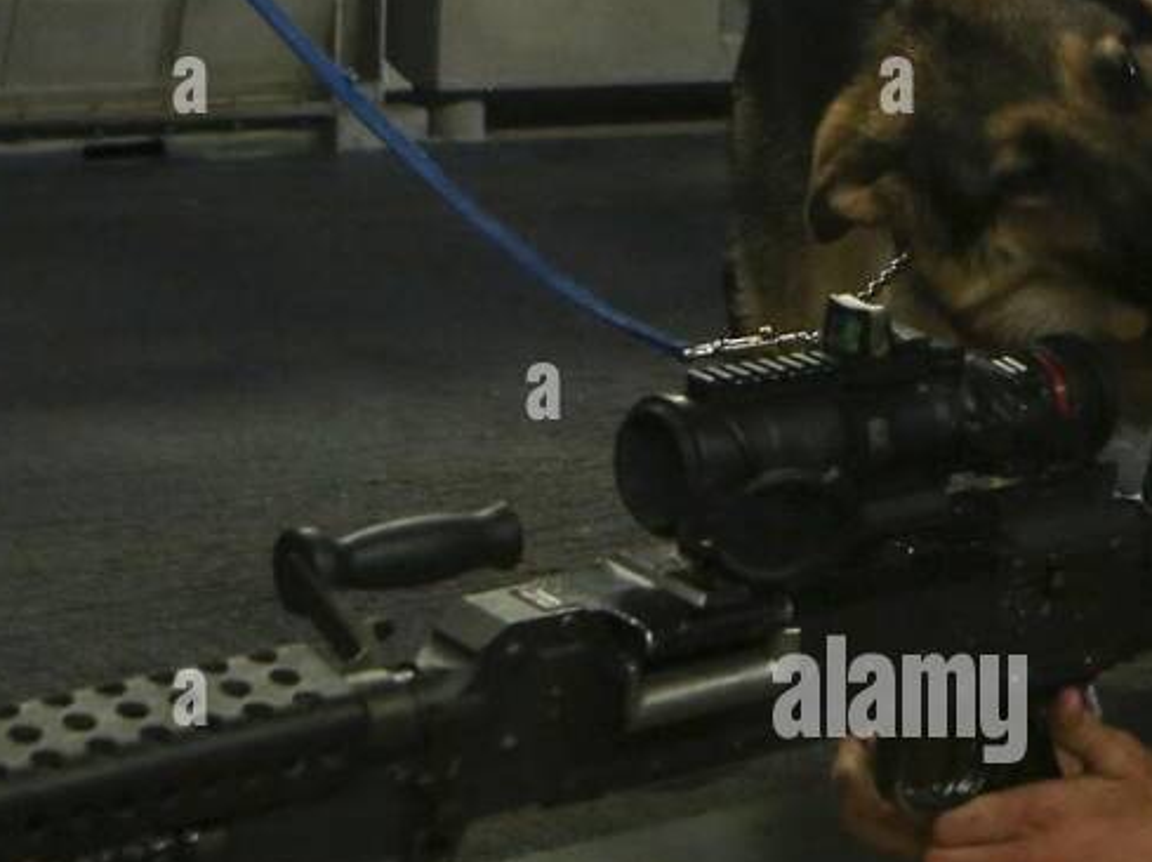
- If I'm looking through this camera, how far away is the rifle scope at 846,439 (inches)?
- 77.4 inches
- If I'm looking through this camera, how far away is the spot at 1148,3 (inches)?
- 97.9 inches
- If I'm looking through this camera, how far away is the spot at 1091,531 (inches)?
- 83.4 inches
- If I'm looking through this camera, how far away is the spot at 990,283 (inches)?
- 97.2 inches
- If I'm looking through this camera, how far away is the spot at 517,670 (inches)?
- 74.1 inches
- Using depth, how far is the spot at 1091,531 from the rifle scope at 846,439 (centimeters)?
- 19.1 centimeters
